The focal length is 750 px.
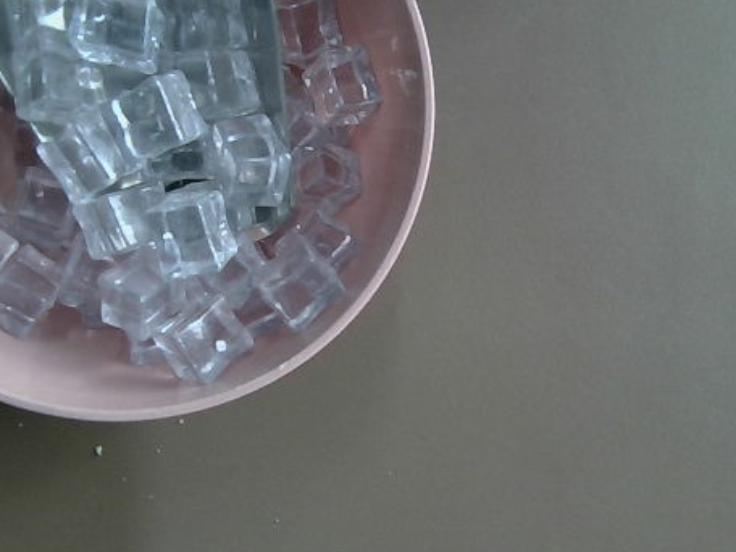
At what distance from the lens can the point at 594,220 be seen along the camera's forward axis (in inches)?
13.81

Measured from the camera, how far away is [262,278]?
0.867ft

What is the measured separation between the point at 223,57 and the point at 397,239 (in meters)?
0.083

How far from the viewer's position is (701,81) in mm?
357

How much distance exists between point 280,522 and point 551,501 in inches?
4.96

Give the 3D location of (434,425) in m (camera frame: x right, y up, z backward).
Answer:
(0.031, -0.069, -0.342)

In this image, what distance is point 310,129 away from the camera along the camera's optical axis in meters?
0.283

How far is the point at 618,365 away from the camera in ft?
1.155

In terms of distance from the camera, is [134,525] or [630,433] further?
[630,433]

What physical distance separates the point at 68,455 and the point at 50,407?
102 millimetres

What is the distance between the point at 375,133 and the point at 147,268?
0.332ft

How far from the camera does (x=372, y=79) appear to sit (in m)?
0.284

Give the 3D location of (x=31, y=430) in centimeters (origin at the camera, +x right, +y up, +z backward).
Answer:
(-14.6, -6.7, -32.2)

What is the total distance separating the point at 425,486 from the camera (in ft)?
1.120

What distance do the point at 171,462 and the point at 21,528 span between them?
0.070m

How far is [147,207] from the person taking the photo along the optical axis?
0.804 feet

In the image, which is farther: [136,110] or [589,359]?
[589,359]

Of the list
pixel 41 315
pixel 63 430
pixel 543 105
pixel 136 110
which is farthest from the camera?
pixel 543 105

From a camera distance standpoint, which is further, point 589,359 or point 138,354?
point 589,359

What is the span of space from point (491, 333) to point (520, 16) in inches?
5.78

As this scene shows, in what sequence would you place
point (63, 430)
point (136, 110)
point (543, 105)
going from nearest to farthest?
point (136, 110), point (63, 430), point (543, 105)

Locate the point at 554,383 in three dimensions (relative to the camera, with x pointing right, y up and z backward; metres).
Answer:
(0.087, -0.050, -0.348)

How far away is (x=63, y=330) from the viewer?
0.282 m
